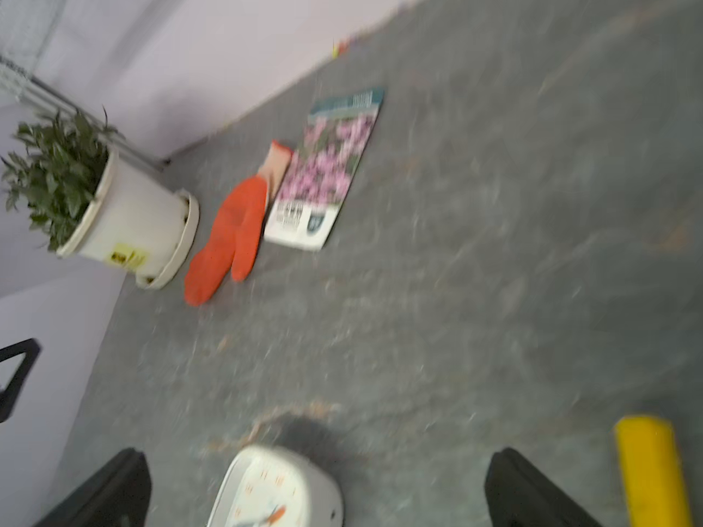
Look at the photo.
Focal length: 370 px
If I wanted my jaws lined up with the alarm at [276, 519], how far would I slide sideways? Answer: 25 millimetres left
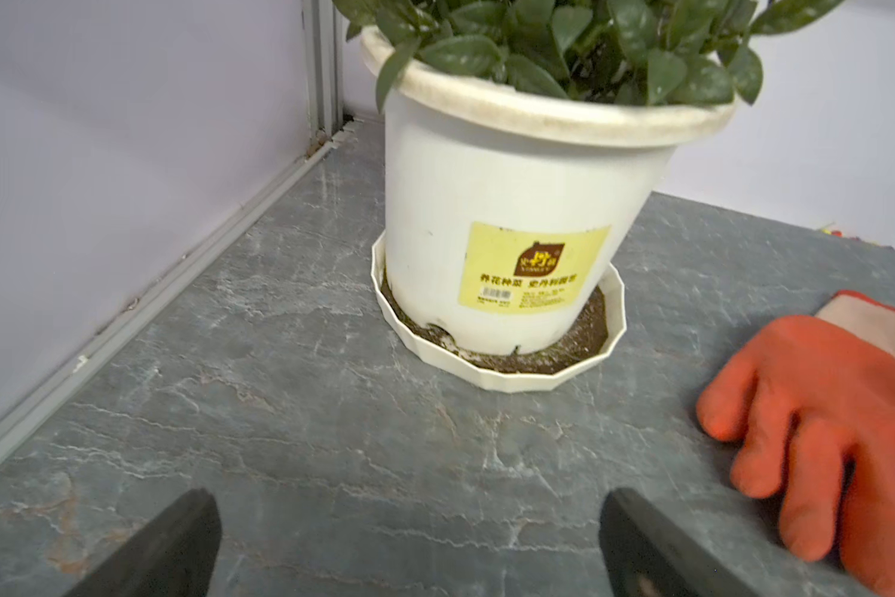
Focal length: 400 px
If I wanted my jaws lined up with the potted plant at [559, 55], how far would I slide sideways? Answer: 54 millimetres right
